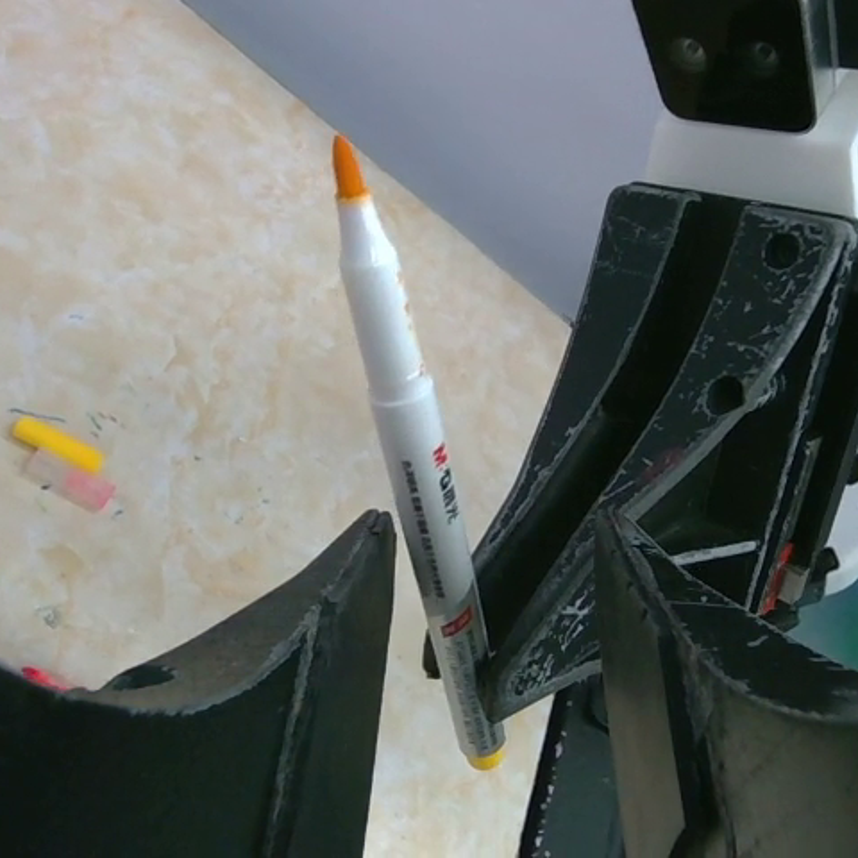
Seen from the wrist camera, the pink pen cap is offset from the fingertips by 8 inches left.
Measured against the claw, the white pen lies left.
The along-axis distance from the fingertips to the pink pen cap works out to 5 inches.
The camera sees the white pen at a depth of 4 inches.
